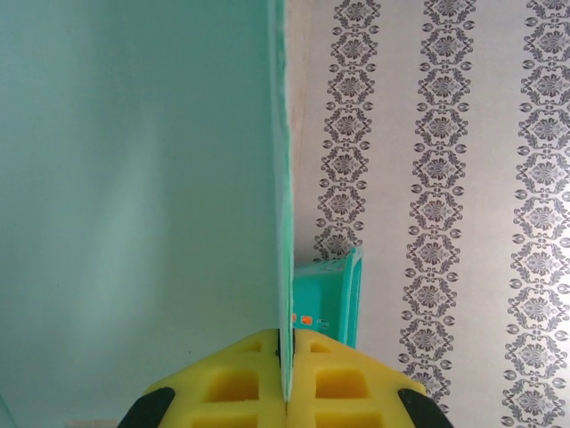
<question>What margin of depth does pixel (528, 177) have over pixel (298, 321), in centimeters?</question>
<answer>18.9 centimeters more distance.</answer>
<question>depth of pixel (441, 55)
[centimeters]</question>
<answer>Somewhere near 50.2 centimeters.</answer>
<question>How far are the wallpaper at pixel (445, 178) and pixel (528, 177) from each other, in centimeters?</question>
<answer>They're about 10.4 centimeters apart.</answer>
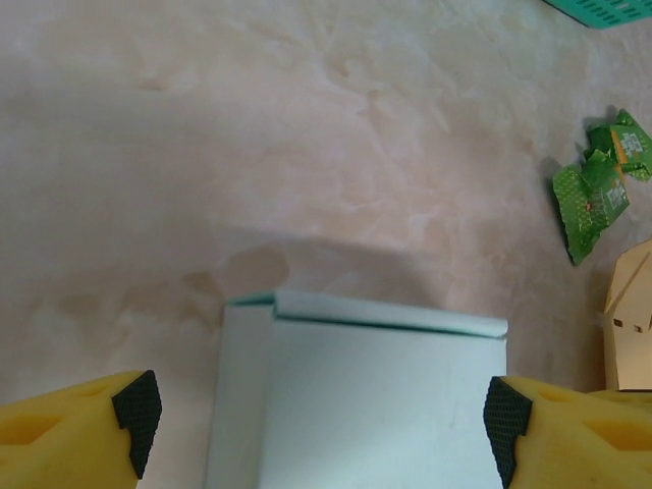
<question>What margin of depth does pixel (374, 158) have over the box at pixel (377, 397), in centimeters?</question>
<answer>6.8 centimeters more distance.</answer>
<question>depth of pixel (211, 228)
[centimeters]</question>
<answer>Somewhere near 14.2 centimeters.</answer>
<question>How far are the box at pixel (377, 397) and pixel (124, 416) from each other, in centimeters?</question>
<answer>They're about 7.1 centimeters apart.</answer>
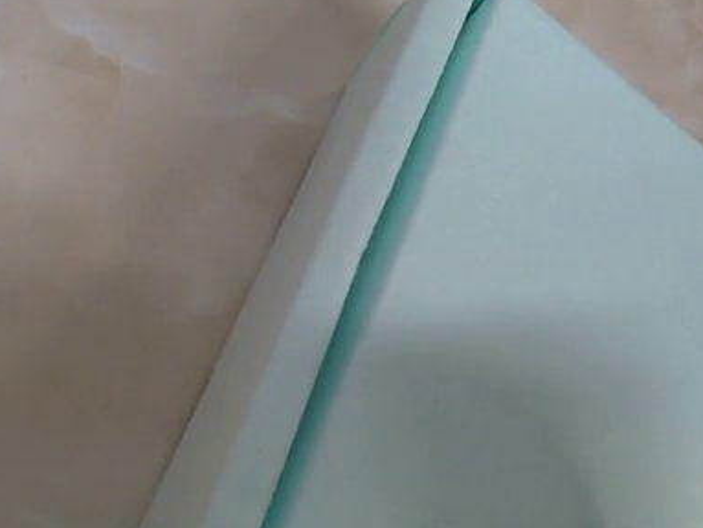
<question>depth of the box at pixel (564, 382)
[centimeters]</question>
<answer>Somewhere near 10.3 centimeters.</answer>
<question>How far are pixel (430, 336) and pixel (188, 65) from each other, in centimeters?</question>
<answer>They're about 6.9 centimeters apart.</answer>
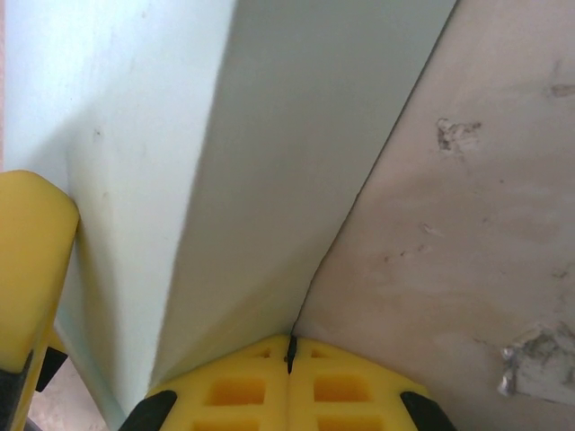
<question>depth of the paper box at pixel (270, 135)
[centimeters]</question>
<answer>Somewhere near 5.5 centimeters.</answer>
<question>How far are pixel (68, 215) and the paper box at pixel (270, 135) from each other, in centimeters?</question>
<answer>They're about 5.1 centimeters apart.</answer>
